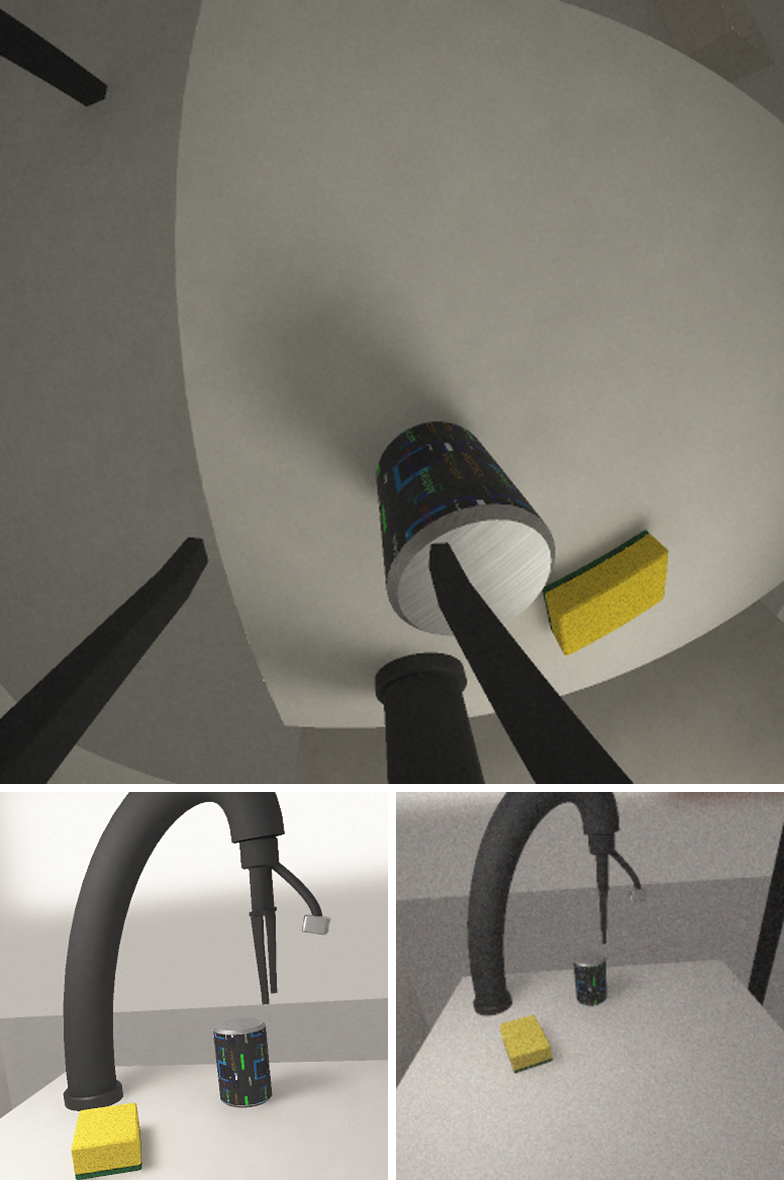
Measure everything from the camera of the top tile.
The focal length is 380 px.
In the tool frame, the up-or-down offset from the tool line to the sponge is 14.0 centimetres down.
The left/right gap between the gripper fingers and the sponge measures 21.1 centimetres to the right.
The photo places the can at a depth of 13.0 centimetres.
